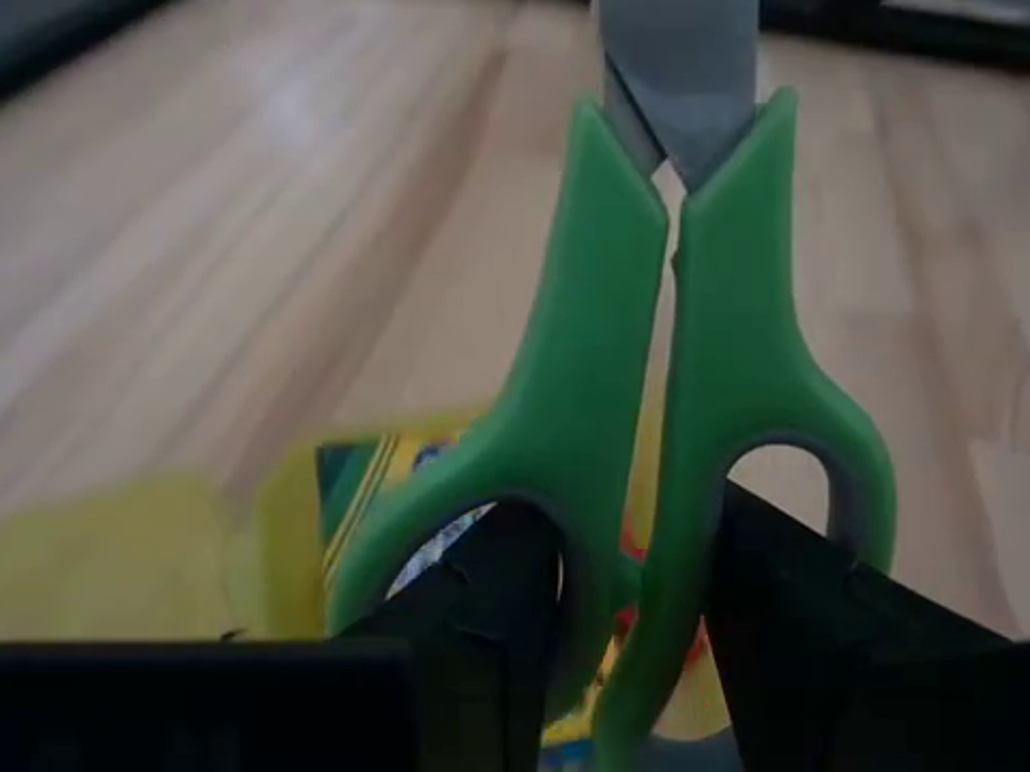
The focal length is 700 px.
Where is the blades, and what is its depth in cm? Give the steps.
Position in the image: (681, 63)
Edge pixels: (606, 95), (754, 95)
Size in pixels = 754 - 606 = 148 px
Physical size ≈ 1.7 cm
Depth = focal length · physical size / size in pixels = 700 · 1.7 / 148 = 8.0 cm
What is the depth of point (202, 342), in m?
0.281
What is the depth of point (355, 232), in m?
0.341
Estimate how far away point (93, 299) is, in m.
0.292
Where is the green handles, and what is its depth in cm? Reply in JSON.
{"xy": [591, 483], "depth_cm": 8.5}
